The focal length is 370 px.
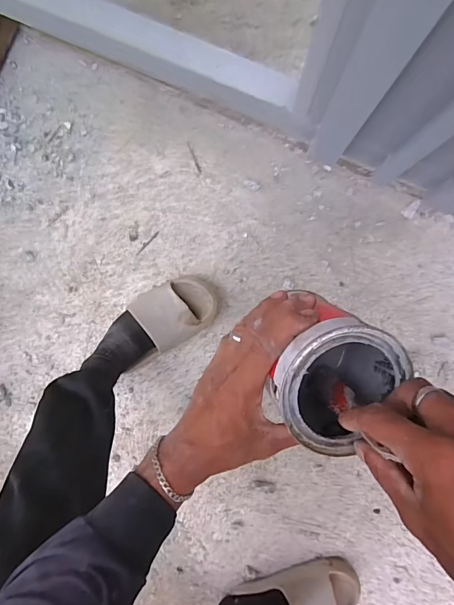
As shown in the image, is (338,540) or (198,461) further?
(338,540)

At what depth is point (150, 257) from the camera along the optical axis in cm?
75.7

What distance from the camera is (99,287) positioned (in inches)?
30.57

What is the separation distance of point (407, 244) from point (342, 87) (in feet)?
1.33

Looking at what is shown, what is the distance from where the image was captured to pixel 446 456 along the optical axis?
0.19m

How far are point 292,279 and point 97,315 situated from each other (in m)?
0.41

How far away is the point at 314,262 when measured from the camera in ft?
2.42

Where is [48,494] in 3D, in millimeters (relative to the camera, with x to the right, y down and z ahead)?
(-194, 208, 404)

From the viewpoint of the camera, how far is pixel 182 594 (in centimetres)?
84.4

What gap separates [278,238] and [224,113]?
26.6cm

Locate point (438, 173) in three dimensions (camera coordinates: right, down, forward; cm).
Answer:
(30.5, -18.7, 53.8)

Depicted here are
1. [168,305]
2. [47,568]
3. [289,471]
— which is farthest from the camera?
[289,471]

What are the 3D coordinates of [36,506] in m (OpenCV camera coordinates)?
(-0.198, 0.211, 0.387)

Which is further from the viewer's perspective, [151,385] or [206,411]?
[151,385]

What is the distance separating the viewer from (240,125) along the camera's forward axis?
0.73 metres

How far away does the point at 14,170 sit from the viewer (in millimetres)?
761

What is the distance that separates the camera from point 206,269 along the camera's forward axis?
2.459 ft

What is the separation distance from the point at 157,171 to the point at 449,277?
60.7cm

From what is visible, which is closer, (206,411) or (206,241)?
(206,411)

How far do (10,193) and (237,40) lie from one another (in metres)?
0.54

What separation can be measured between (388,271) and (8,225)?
30.57 inches

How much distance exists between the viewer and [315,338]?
267 mm

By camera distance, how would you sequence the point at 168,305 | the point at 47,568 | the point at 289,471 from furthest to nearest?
the point at 289,471
the point at 168,305
the point at 47,568
